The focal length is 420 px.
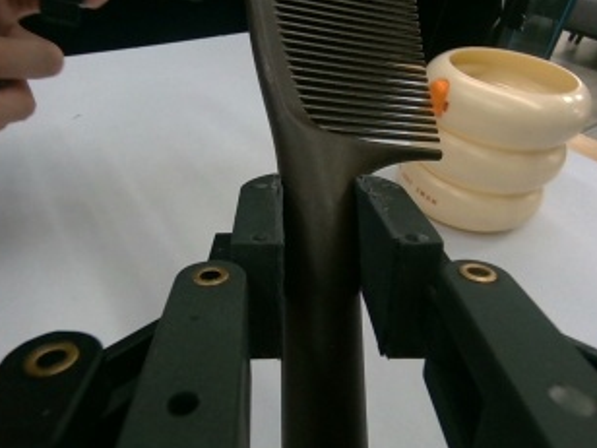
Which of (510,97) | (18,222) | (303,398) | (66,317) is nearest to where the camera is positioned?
(303,398)

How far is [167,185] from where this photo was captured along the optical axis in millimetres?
308

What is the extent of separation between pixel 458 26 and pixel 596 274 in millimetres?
1309

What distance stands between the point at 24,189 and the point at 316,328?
0.282 metres

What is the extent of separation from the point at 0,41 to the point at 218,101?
0.245 meters

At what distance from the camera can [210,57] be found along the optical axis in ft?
1.702

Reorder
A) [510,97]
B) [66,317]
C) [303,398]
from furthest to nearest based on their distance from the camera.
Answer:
[510,97] → [66,317] → [303,398]

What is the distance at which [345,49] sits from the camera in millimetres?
102

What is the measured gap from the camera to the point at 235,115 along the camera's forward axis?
15.87 inches

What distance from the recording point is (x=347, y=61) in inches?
4.00

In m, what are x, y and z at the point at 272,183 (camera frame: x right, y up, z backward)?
(-0.006, 0.009, -0.094)

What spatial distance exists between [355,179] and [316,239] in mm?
16

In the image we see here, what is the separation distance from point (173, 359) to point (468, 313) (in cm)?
4.3

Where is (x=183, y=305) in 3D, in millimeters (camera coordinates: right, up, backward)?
(-18, -13, -65)

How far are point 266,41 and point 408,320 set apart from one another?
70mm

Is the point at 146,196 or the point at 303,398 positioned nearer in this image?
the point at 303,398

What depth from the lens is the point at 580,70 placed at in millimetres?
2872

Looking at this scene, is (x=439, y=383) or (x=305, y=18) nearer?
(x=439, y=383)

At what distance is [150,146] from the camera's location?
346mm

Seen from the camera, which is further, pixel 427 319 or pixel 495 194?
pixel 495 194

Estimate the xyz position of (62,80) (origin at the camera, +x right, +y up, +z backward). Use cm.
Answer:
(-24.4, 14.9, -42.6)

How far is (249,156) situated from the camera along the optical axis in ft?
1.141

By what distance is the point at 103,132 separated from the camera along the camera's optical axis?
1.163 ft
